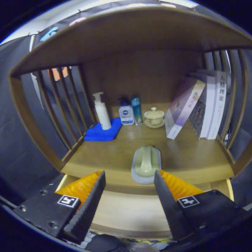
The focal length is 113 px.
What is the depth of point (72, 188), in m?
0.09
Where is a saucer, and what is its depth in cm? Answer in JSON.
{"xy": [156, 126], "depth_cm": 44.9}
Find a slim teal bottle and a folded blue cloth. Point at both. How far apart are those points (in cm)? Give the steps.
Slim teal bottle: at (136, 110), depth ≈ 46.5 cm
Folded blue cloth: at (104, 133), depth ≈ 44.1 cm
Gap in the image plane ≈ 16.8 cm
Depth gap = 46.5 − 44.1 = 2.4 cm
Straight-line distance = √(gap in the image plane² + depth gap²) = √(16.8² + 2.4²) = 17.0 cm
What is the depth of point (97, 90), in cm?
47.2
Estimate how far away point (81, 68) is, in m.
0.40
